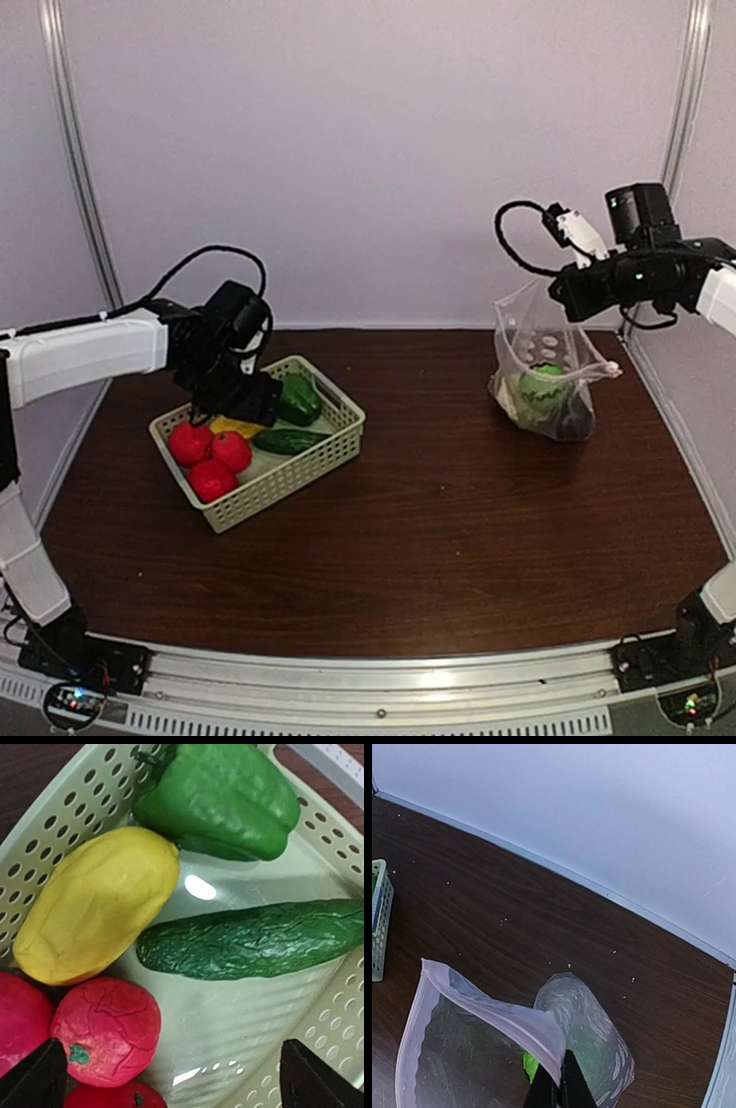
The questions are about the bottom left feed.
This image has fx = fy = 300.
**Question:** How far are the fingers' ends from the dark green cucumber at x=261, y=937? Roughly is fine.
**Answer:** 3 in.

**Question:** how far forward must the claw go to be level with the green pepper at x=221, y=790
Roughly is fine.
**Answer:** 3 in.

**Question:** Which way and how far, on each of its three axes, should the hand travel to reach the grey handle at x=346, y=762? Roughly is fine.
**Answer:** Right 3 in, up 4 in, forward 3 in.

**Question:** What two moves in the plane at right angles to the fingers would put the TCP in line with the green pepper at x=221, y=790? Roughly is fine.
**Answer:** Right 1 in, up 3 in.

